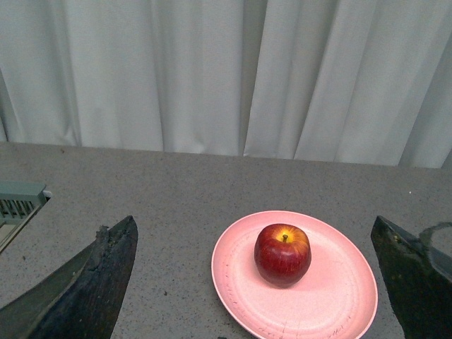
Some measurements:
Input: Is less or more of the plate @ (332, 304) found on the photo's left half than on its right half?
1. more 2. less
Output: 2
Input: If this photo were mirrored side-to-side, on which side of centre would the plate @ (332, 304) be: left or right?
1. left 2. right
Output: 1
